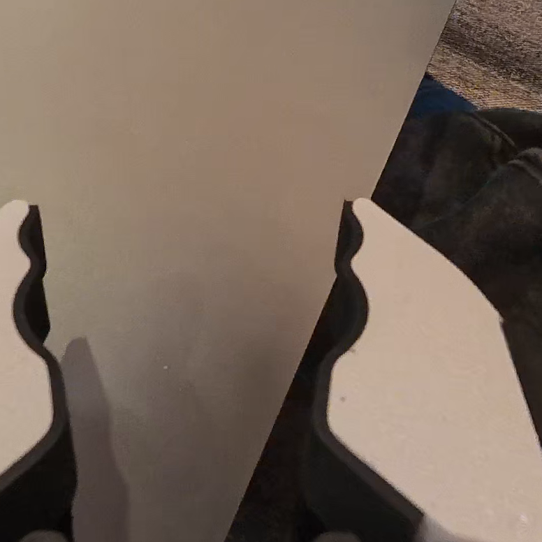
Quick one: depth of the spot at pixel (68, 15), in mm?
Close to 216 mm.

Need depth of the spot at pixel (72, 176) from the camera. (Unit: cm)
About 19.0 cm.

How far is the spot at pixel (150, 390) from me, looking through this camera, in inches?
Depth: 6.7 in.

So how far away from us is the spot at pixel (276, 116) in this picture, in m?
Depth: 0.221 m.

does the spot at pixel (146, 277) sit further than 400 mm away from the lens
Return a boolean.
false

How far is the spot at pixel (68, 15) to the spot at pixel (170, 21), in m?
0.042 m

